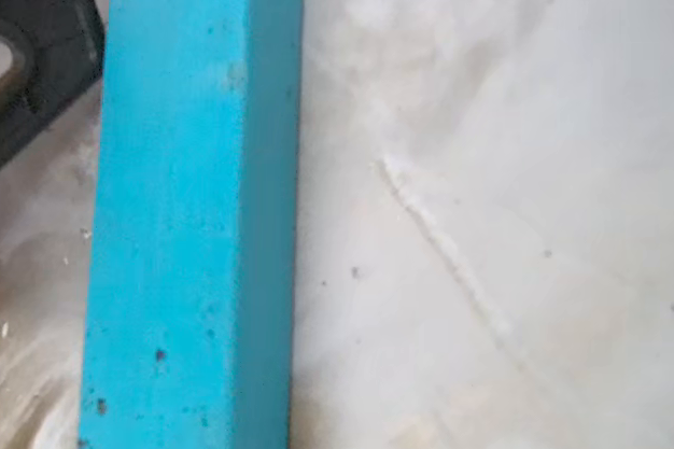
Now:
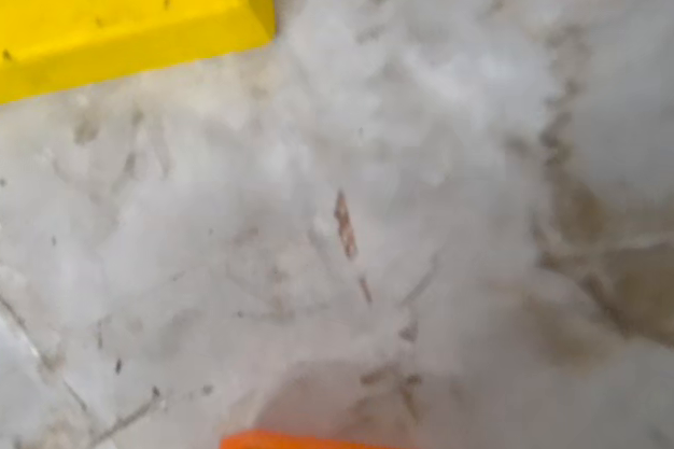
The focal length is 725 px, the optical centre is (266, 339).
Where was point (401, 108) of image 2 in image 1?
out of view
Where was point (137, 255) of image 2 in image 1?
out of view
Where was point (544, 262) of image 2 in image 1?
out of view
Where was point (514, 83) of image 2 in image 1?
out of view
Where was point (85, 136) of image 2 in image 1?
out of view
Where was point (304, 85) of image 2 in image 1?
out of view
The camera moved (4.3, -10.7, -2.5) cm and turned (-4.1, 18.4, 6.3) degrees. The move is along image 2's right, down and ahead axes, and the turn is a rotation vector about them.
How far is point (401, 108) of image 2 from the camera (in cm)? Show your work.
Same point in image 1: out of view, so can't triangulate
Depth by eye ≈ 10.7 cm
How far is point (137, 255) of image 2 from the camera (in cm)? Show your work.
Same point in image 1: out of view, so can't triangulate
Depth by eye ≈ 11.8 cm
